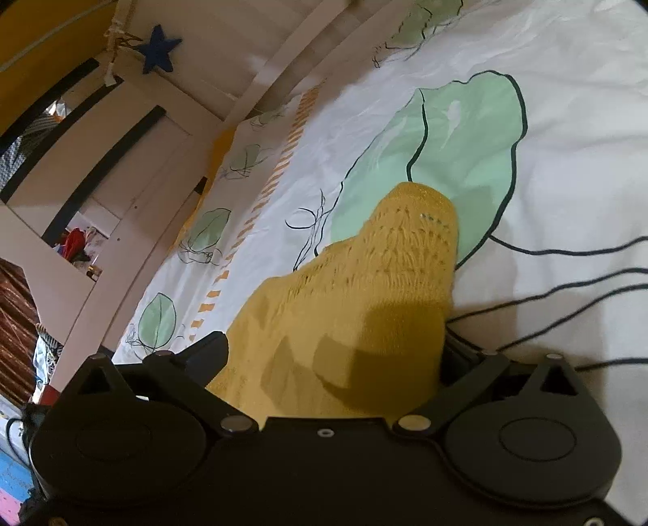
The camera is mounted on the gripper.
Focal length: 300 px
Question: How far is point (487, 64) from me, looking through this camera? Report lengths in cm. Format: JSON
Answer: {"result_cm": 21.2}

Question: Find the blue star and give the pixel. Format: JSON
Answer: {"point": [158, 49]}

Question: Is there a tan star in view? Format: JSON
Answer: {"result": false}

